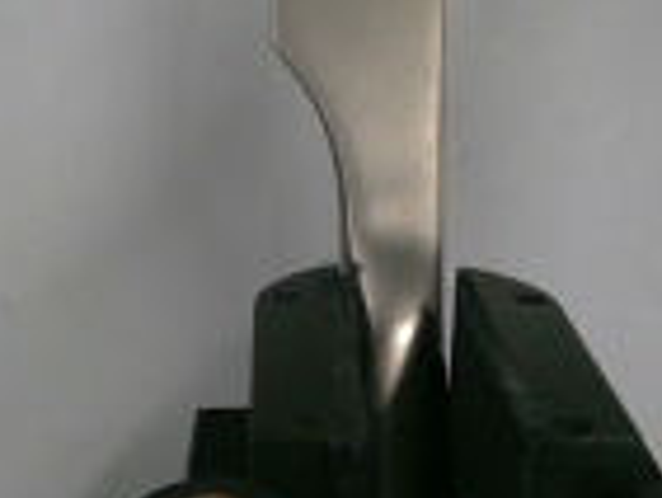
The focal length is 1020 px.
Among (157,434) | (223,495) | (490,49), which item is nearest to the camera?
(223,495)

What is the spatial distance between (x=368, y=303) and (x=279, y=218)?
0.056 metres

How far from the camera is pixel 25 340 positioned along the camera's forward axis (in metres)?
0.141

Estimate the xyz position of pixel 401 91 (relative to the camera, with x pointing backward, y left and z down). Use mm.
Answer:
(-102, -7, -15)

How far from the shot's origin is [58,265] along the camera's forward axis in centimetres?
14.7

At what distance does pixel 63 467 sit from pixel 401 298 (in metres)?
0.058

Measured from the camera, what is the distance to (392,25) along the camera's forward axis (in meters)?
0.103

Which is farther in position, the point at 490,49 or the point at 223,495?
the point at 490,49

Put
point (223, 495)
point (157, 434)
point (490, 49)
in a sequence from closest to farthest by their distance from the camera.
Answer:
point (223, 495), point (157, 434), point (490, 49)

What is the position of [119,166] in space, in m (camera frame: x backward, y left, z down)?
(-0.157, 0.033, -0.013)

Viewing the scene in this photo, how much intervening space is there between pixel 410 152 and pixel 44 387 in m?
0.065

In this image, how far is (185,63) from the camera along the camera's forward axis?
16.9cm

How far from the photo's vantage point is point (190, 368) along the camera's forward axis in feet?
0.457

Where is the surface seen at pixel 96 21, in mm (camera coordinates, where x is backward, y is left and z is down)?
(-173, 40, -38)

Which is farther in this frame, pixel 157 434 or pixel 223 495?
pixel 157 434

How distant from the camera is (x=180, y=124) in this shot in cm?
16.2

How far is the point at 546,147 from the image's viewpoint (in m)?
0.164

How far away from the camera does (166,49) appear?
0.559 feet

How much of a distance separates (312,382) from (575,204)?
0.088 m

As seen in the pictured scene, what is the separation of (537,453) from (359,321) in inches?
1.11

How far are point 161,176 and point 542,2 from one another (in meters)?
0.075

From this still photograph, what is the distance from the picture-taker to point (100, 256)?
5.84 inches
